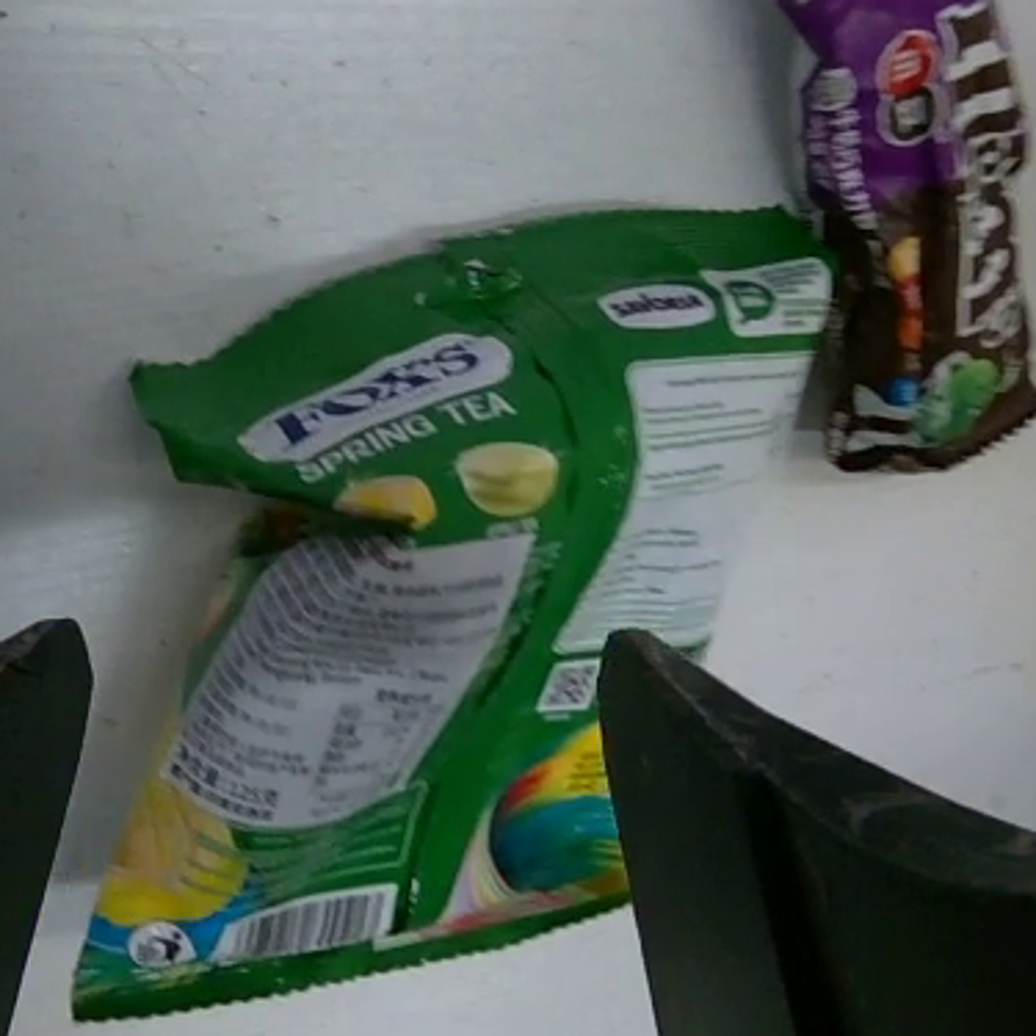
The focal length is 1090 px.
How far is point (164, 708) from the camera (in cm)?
21.4
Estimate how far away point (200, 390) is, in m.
0.179
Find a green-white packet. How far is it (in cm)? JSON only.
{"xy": [512, 435], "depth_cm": 16.1}
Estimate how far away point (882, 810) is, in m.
0.083
